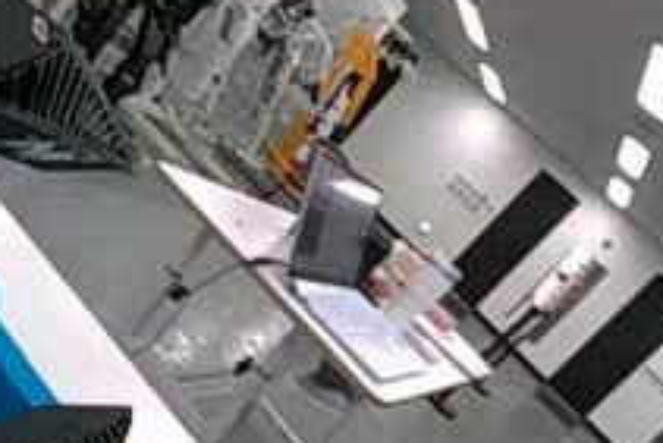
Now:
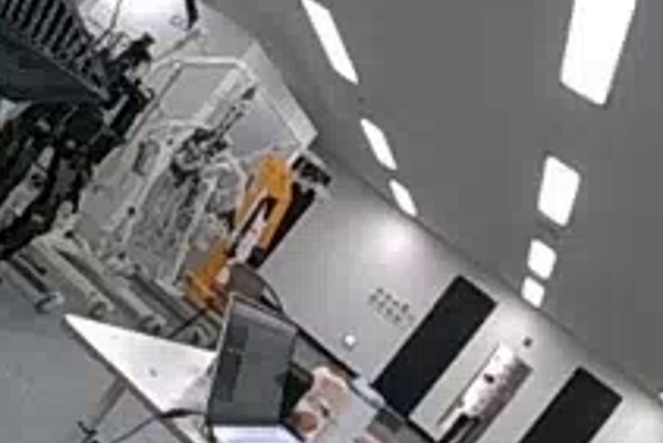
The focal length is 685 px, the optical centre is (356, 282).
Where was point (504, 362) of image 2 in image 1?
[580, 262]
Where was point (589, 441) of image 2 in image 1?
[657, 348]
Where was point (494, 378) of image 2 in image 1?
[568, 277]
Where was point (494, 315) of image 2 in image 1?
[575, 213]
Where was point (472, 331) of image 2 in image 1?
[550, 227]
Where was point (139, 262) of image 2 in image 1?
[223, 132]
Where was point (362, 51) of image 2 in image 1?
out of view
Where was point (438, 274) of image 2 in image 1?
[521, 166]
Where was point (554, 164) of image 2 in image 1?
[661, 54]
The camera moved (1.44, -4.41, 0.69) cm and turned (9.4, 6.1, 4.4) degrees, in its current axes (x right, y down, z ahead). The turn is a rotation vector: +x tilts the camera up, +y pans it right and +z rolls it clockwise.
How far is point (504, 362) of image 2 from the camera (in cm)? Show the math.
Same point in image 1: (580, 262)
Lens distortion: small
Corrected for the turn = (580, 262) rotated by (-9.4, -6.1, -4.4) degrees = (505, 360)
Disparity in y = 360 - 362 = -2 px, too small to triangulate
Depth by eye ~ 857.0 cm
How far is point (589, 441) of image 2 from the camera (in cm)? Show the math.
Same point in image 1: (657, 348)
Lens distortion: small
Corrected for the turn = (657, 348) rotated by (-9.4, -6.1, -4.4) degrees = (588, 439)
Disparity in y = 439 - 441 = -2 px, too small to triangulate
Depth by eye ~ 868.6 cm
